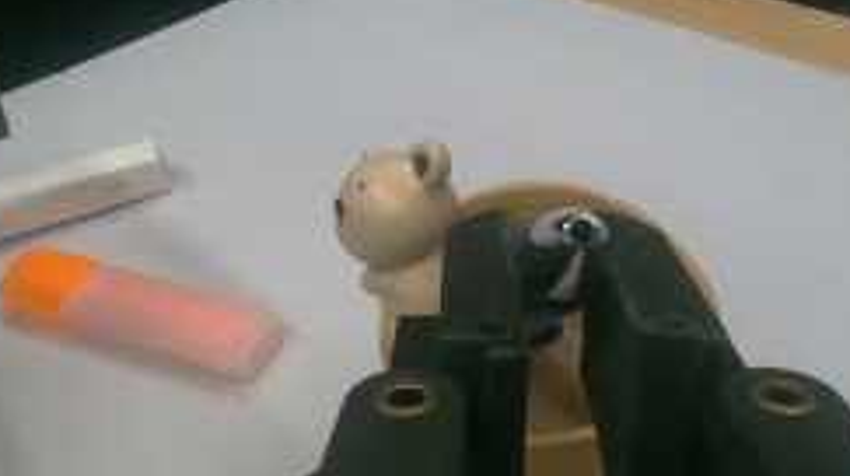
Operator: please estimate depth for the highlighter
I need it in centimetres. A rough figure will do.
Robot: 26 centimetres.
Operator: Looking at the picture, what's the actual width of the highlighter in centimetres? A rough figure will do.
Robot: 3 centimetres.
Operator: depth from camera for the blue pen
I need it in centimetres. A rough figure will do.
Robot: 10 centimetres.
